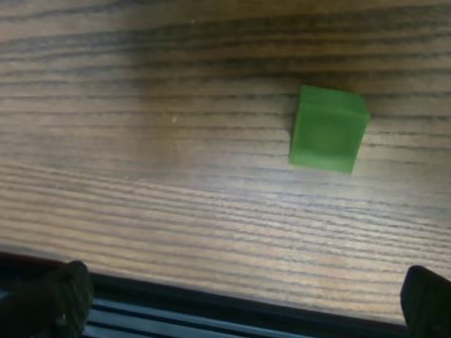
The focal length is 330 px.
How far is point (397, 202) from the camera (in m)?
0.165
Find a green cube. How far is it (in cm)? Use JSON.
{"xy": [332, 114], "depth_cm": 12.0}
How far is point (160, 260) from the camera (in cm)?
21.4
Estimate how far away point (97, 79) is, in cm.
15.5
